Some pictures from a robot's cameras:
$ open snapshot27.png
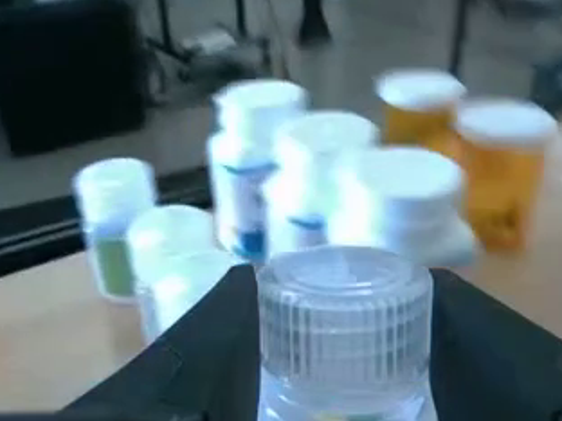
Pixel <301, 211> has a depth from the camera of twenty-three centimetres.
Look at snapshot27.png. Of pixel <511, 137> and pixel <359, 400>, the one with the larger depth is pixel <511, 137>.
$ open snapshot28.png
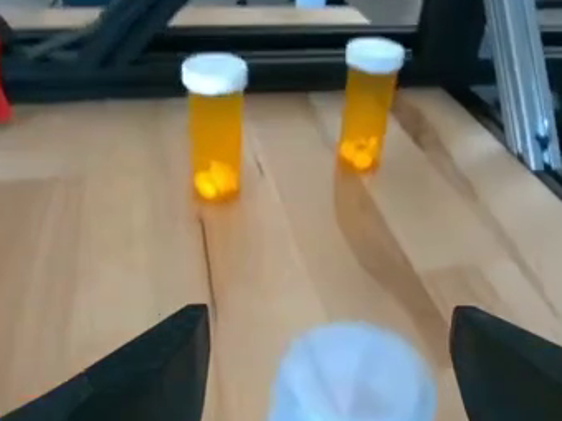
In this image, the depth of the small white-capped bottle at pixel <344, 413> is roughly ten centimetres.
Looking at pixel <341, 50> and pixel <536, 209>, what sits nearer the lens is pixel <536, 209>.
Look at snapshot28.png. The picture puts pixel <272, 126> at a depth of thirty-one centimetres.
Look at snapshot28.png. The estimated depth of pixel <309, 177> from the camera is twenty-seven centimetres.
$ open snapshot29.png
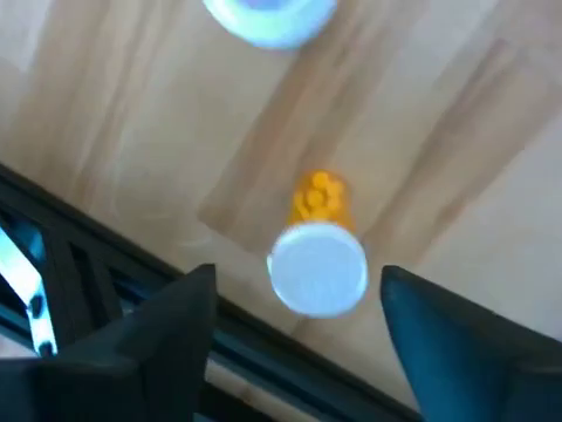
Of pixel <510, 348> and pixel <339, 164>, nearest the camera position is pixel <510, 348>.
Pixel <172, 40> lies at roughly sixteen centimetres from the camera.
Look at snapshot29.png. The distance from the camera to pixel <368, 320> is twenty centimetres.
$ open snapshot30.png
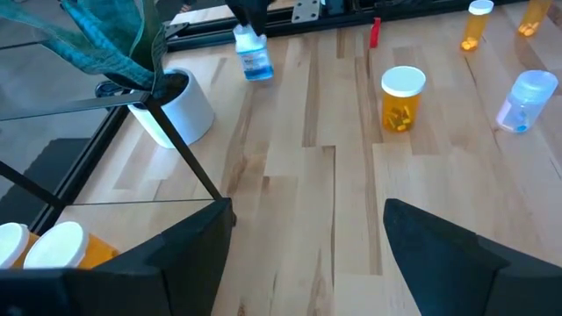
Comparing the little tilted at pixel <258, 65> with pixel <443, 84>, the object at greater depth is the little tilted at pixel <258, 65>.
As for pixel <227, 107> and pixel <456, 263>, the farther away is pixel <227, 107>.
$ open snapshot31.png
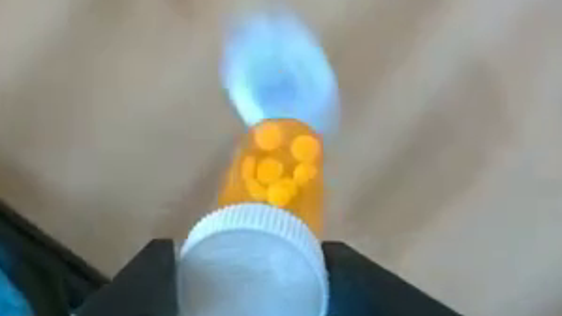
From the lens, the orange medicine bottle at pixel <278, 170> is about fourteen centimetres away.
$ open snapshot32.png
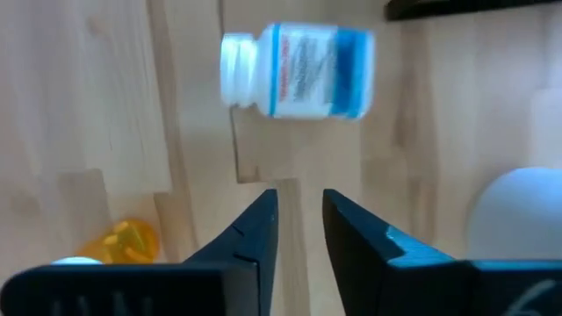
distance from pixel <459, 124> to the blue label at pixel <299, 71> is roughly thirteen centimetres
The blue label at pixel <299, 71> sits fourteen centimetres from the camera.
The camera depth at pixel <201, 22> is seventeen centimetres.
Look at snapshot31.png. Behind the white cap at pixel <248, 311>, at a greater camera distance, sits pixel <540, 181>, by twenty centimetres.
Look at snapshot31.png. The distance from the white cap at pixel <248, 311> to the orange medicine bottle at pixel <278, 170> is five centimetres.
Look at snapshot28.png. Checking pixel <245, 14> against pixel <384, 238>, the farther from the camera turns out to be pixel <245, 14>.
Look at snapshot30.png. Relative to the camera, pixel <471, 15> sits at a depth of thirty-eight centimetres.
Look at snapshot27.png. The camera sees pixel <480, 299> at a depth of nine centimetres.
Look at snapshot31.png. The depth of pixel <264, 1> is twenty-six centimetres.
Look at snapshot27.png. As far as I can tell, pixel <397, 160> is twenty-one centimetres from the camera.
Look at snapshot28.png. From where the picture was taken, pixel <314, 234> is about twenty-three centimetres away.
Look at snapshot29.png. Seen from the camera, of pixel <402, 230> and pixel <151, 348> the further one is pixel <402, 230>.
